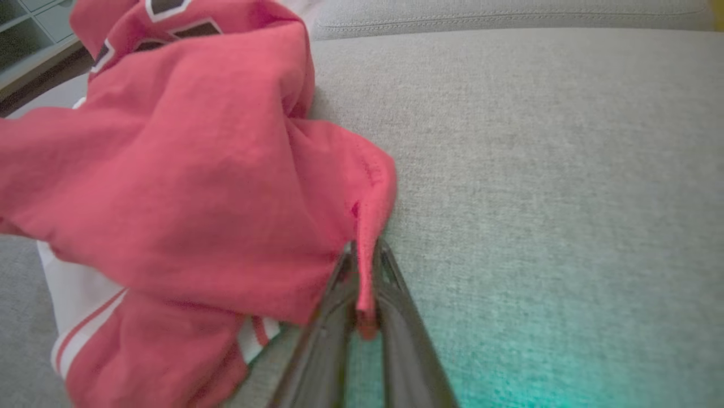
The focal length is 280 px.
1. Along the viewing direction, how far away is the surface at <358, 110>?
Close to 0.163 metres.
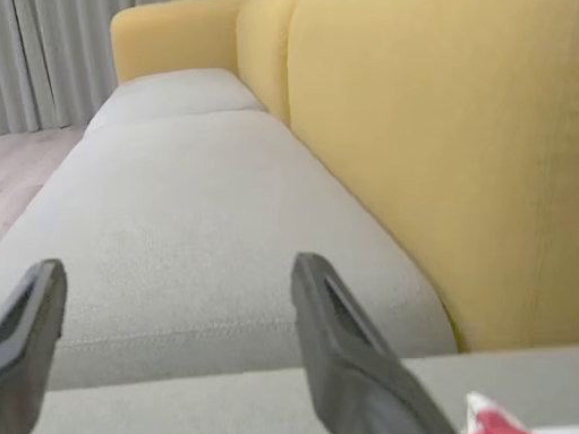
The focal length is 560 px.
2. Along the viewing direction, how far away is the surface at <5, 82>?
Close to 3.298 metres.
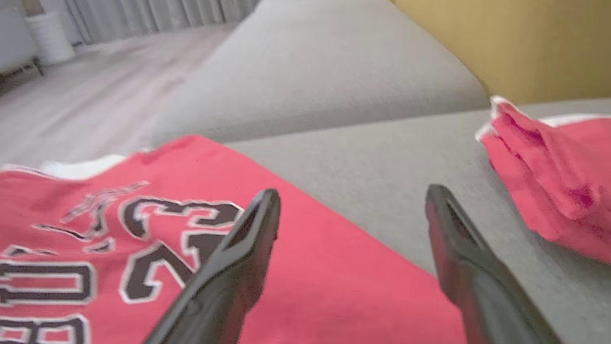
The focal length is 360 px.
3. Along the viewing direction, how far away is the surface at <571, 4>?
Close to 0.411 metres.
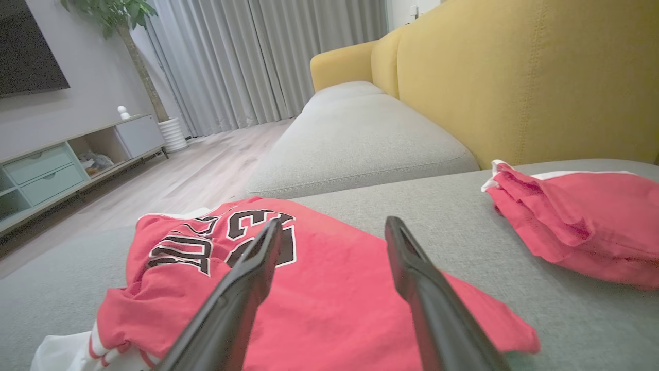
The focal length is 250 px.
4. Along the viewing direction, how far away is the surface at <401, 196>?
Close to 0.343 metres.
